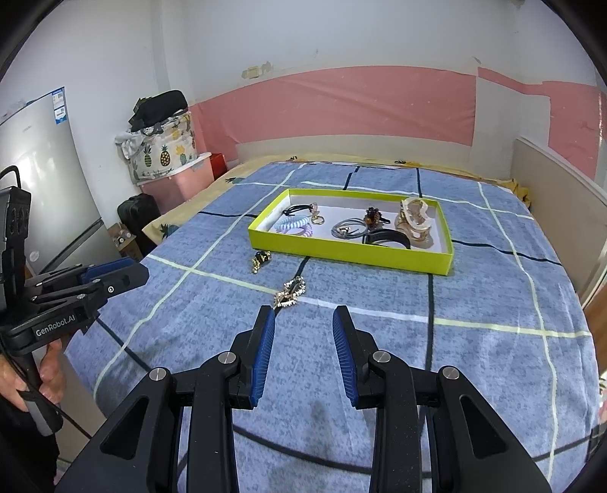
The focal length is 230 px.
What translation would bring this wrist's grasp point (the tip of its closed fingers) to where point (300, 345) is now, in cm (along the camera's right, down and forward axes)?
(-0.3, 4.9, 8.1)

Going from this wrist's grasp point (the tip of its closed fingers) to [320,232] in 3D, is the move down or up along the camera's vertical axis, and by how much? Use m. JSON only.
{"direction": "up", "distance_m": 0.071}

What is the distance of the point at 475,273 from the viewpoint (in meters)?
0.245

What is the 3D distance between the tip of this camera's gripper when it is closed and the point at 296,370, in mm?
90

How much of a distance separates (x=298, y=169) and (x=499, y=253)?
1.693 ft

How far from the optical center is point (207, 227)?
0.420 m

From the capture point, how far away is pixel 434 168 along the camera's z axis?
3.932ft

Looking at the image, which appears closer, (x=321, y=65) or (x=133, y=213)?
(x=321, y=65)

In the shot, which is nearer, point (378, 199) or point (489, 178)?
point (378, 199)

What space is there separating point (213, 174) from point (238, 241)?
1.486m

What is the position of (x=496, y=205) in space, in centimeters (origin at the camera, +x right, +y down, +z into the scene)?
(43.1, -10.9, 37.5)

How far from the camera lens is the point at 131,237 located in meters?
1.281

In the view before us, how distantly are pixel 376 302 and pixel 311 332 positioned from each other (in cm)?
7.7

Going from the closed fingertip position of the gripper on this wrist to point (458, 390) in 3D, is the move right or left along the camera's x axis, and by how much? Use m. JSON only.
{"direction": "right", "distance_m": 0.050}

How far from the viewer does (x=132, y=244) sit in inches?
50.23

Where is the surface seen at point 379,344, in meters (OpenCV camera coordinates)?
(0.073, 0.084, 0.199)

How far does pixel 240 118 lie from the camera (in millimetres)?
1555

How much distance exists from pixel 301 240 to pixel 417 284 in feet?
0.508

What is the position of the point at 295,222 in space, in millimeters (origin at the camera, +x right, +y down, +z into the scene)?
(-10, -51, 372)

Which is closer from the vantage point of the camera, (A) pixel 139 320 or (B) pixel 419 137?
(A) pixel 139 320

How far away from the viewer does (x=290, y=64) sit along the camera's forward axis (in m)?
1.162

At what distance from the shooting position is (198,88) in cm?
147.8

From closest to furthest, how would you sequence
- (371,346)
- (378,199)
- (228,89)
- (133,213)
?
(371,346)
(378,199)
(133,213)
(228,89)

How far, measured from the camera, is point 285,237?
30.7 cm

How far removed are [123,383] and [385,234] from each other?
0.382 m

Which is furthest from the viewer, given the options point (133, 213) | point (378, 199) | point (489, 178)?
point (133, 213)

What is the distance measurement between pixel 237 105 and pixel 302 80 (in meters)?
0.577
